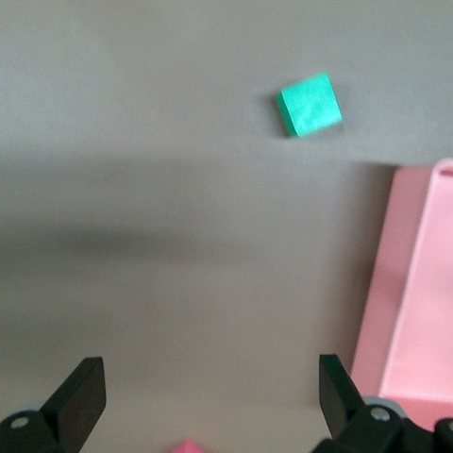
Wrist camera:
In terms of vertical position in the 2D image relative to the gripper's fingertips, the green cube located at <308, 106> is further up.
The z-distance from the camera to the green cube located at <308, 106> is 35.9 centimeters.
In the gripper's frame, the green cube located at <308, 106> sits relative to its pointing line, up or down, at 15.6 centimeters up.
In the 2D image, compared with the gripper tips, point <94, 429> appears lower.
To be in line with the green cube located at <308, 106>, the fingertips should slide 8.4 centimeters to the right.
